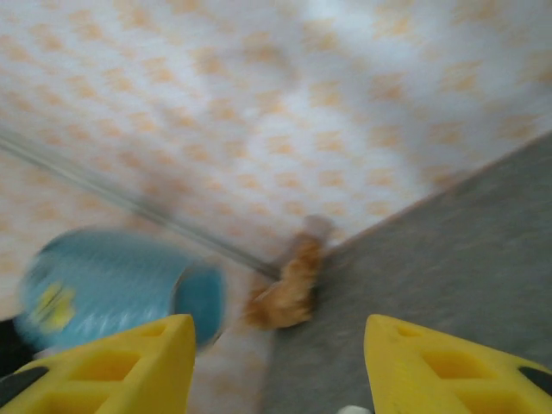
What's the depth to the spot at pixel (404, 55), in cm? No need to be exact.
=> 45 centimeters
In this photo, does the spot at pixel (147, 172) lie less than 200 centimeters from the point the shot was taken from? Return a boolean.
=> true
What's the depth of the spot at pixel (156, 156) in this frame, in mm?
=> 750 millimeters
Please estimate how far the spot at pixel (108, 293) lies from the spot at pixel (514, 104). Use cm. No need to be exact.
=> 55 centimeters
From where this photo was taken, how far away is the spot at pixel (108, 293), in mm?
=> 175 millimeters
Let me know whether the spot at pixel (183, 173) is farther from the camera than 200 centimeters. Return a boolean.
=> false
